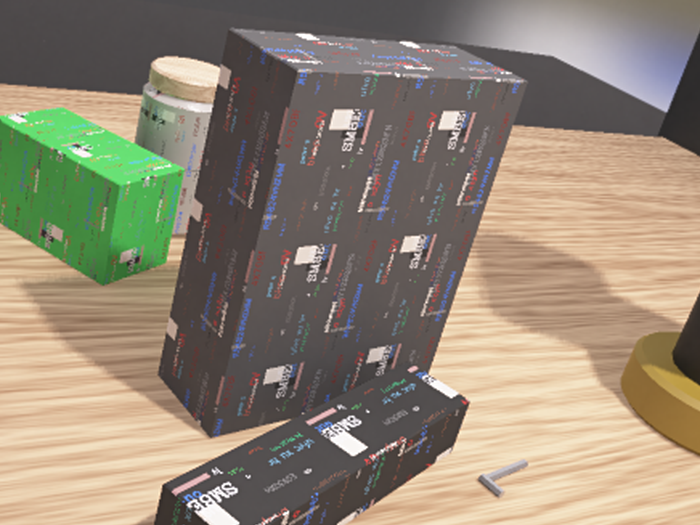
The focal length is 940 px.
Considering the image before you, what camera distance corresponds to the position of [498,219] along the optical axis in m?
0.920

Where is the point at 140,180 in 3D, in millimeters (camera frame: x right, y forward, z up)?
(-134, 599, 52)

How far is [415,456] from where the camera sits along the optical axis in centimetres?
50.5

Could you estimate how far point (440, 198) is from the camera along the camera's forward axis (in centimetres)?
52.2

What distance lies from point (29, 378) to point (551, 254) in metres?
0.514

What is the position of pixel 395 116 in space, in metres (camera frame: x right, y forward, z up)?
(0.023, 0.469, 0.073)

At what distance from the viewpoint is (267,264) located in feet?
1.525

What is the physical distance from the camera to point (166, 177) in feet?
2.035

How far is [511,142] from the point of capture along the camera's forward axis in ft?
3.884

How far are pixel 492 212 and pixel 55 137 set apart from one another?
1.500 ft

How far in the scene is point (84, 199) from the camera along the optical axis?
60.3 cm

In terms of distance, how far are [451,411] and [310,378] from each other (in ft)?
0.262

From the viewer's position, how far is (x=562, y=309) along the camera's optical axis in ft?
2.523

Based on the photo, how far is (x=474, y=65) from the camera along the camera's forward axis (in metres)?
0.522

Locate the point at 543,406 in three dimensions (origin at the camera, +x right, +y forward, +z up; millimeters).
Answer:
(126, 623, -94)
